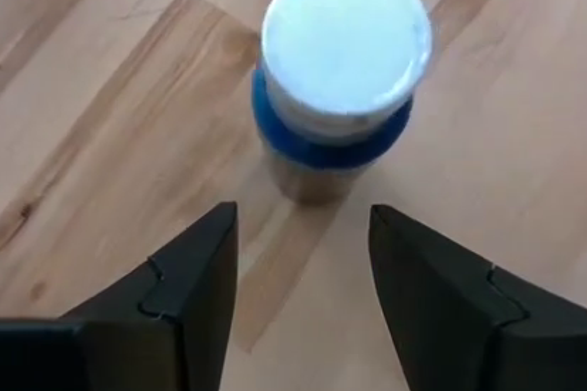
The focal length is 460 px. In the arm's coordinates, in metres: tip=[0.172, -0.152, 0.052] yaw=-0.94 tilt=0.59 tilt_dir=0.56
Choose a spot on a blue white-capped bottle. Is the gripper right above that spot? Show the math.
Blue white-capped bottle: at (346, 24)
Going straight down, the gripper lands at: (281, 238)
Error right in the image: about 0.004 m
Error up in the image: about 0.033 m
Image right, in the arm's axes = (cos(yaw), sin(yaw)) = (cos(-0.94), sin(-0.94)) = (0.590, -0.808)
Image up, in the arm's axes = (-sin(yaw), cos(yaw)) = (0.808, 0.590)
Move = error right * image right + error up * image up = 0.004 * (0.590, -0.808) + 0.033 * (0.808, 0.590) = (0.029, 0.016) m
New position = tip + move = (0.172, -0.152) + (0.029, 0.016) = (0.201, -0.136) m
Distance to move = sqrt(0.029^2 + 0.016^2) = 0.033 m
Lined up (within 0.02 m)? 0.033 >= 0.02, so no
